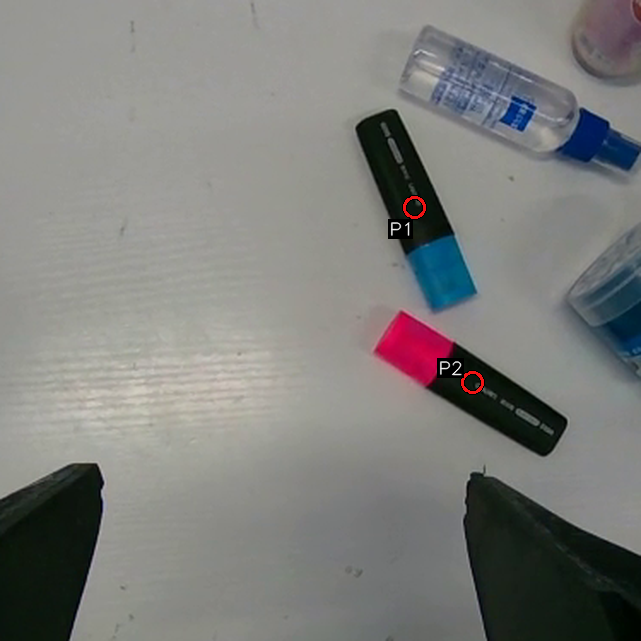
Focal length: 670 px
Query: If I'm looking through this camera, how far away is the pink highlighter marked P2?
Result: 34 cm.
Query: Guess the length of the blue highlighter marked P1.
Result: 10 cm.
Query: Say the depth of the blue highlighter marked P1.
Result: 34 cm.
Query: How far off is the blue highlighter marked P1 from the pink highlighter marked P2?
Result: 9 cm.
